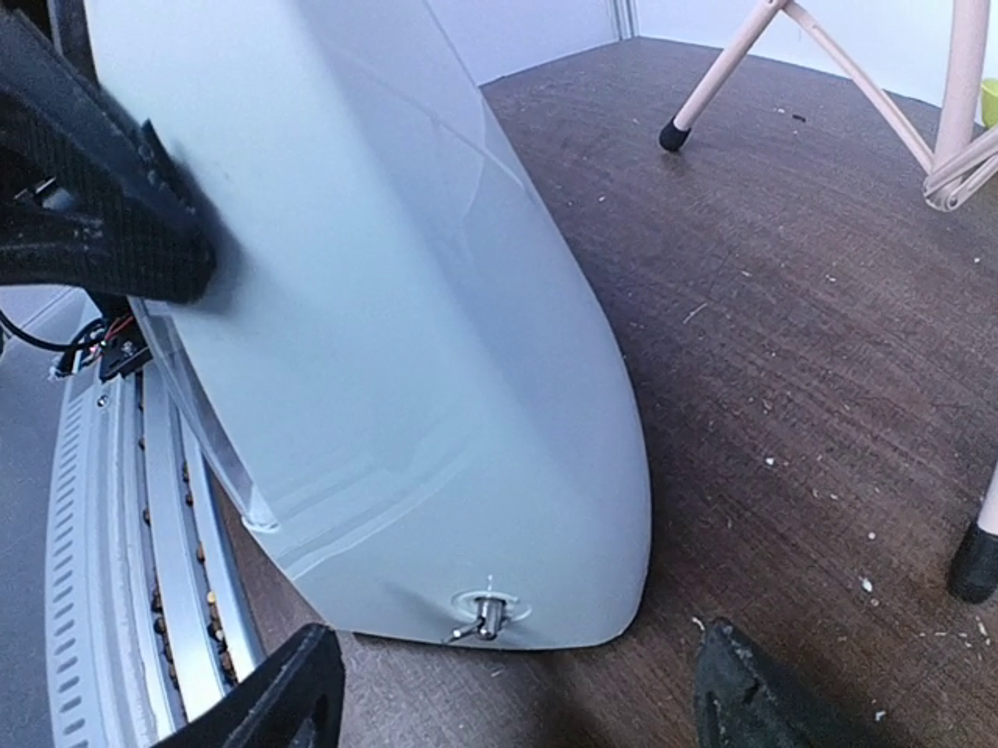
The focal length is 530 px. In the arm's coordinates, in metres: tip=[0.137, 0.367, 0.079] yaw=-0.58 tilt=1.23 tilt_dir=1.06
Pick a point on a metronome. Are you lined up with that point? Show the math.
Metronome: at (390, 312)
Going straight down, the gripper lands at: (564, 709)
Offset right in the image: about -0.005 m
Offset up in the image: about 0.031 m
Image right, in the arm's axes = (cos(yaw), sin(yaw)) = (cos(-0.58), sin(-0.58)) = (0.836, -0.548)
Image up, in the arm's axes = (-sin(yaw), cos(yaw)) = (0.548, 0.836)
Move = offset right * image right + offset up * image up = -0.005 * (0.836, -0.548) + 0.031 * (0.548, 0.836) = (0.013, 0.029) m
Goal = tip + move = (0.137, 0.367) + (0.013, 0.029) = (0.150, 0.396) m
Distance to move = sqrt(0.013^2 + 0.029^2) = 0.032 m
Lined up (within 0.02 m)? 0.032 >= 0.02, so no
